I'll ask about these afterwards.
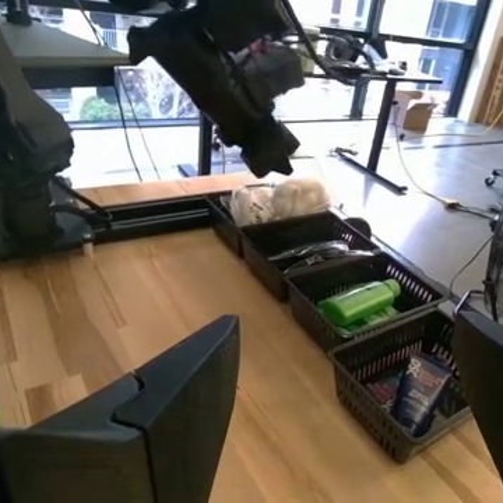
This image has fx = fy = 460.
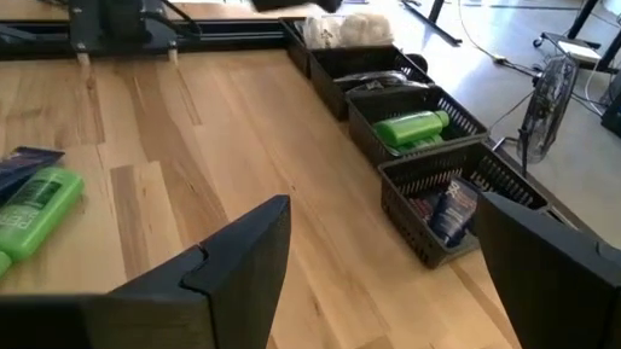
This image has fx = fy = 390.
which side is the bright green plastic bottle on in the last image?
left

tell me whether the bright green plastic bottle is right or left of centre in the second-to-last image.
right

